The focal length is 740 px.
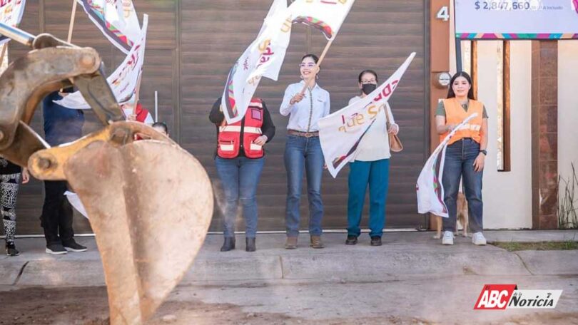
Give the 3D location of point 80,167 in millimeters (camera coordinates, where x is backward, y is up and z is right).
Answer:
(-2910, -18, -823)

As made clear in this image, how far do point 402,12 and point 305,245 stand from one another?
11.4ft

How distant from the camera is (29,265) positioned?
7227mm

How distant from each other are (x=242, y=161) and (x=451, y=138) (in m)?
2.37

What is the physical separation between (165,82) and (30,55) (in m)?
6.59

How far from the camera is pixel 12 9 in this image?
7762mm

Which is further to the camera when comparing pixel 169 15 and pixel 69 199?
pixel 169 15

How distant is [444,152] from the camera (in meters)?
8.26

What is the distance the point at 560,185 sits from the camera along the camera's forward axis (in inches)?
395

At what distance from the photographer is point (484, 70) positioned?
32.3ft

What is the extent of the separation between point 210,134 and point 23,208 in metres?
2.53

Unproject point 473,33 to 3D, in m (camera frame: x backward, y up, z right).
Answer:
(-9.30, 1.62, 2.33)

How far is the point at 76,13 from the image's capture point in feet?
31.0

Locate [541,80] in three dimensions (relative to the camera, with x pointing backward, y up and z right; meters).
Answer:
(-9.73, 1.09, 3.34)

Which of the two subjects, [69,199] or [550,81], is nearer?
[69,199]

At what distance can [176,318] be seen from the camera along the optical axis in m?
5.45

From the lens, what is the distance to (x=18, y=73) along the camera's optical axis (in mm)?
2977

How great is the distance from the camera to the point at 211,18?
31.3ft

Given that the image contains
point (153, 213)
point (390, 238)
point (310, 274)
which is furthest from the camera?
point (390, 238)

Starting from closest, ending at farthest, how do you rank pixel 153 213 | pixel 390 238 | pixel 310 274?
pixel 153 213, pixel 310 274, pixel 390 238

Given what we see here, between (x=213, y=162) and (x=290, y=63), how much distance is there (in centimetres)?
164

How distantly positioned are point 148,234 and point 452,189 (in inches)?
231

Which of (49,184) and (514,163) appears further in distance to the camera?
(514,163)
